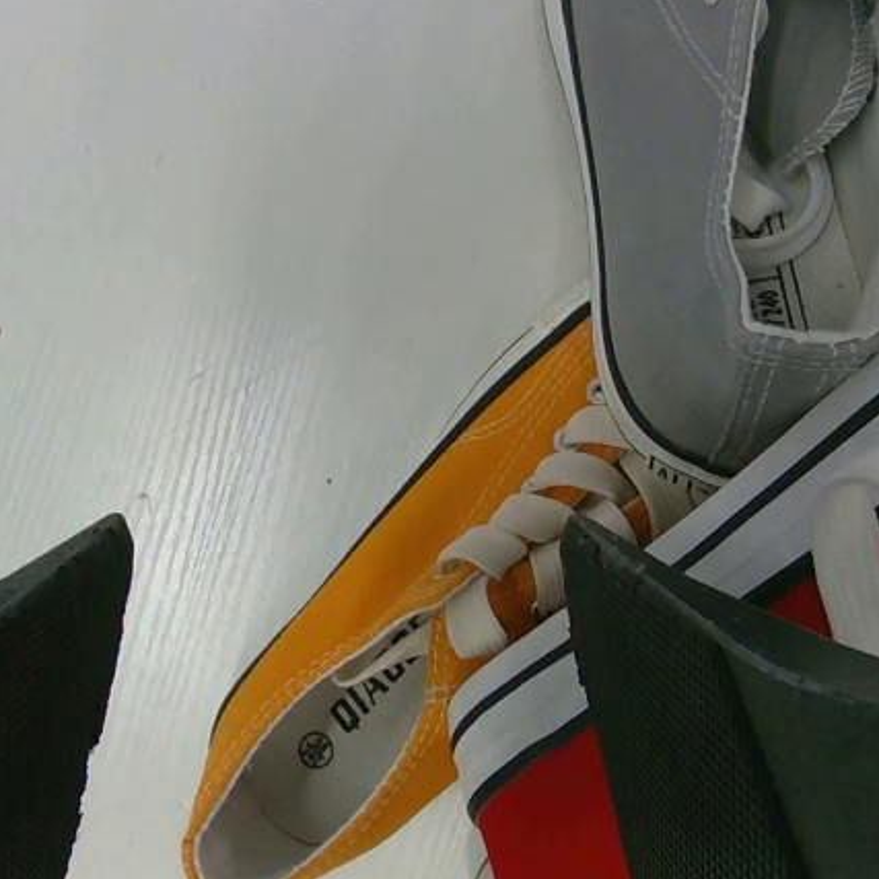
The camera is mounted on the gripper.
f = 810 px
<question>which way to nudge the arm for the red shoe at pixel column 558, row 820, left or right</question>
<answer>It's right for the red shoe at pixel column 558, row 820.</answer>
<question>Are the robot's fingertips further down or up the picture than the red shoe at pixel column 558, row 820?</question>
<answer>In the picture, the robot's fingertips appear further up.</answer>
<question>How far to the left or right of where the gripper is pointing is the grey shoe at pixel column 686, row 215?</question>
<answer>Something like 77 mm right.</answer>
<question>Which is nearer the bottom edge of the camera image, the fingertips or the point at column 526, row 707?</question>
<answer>The point at column 526, row 707 is nearer the bottom of the camera image than the fingertips.</answer>
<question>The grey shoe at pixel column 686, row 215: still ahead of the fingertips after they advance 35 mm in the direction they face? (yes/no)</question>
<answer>yes</answer>
